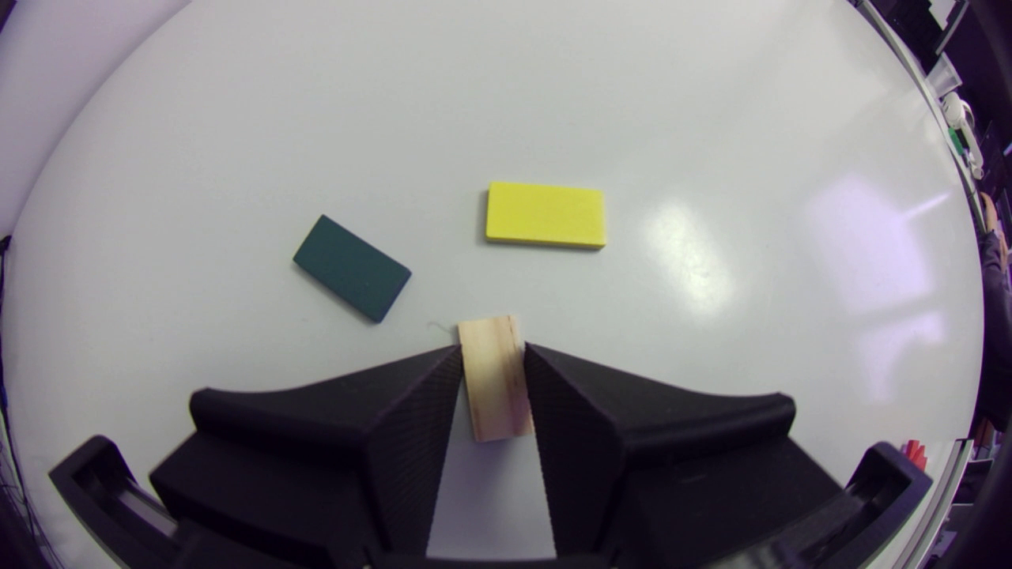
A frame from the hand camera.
how big is the yellow brick at 539,214 lengthwise
In inches, please. Format: JSON
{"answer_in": 1.6}
